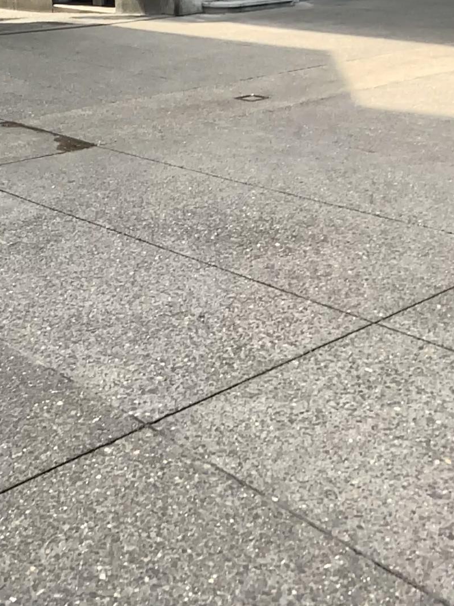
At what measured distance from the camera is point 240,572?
217cm

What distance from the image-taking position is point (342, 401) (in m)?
2.90

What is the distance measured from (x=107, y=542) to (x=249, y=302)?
1.53 meters

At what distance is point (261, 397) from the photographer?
2934 millimetres

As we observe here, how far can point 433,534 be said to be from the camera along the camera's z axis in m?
2.30

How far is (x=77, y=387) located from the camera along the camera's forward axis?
3.00m

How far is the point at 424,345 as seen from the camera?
325 centimetres

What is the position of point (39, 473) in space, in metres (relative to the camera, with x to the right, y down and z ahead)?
(-0.52, 0.48, 2.54)

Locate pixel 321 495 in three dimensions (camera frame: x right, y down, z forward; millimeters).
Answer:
(246, 501, 2447)

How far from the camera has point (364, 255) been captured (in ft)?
13.4

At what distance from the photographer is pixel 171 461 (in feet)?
8.53

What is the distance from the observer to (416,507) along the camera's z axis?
2.39 m

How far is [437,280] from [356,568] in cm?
184

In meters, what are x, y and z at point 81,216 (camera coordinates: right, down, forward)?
(-0.76, -0.45, 4.69)
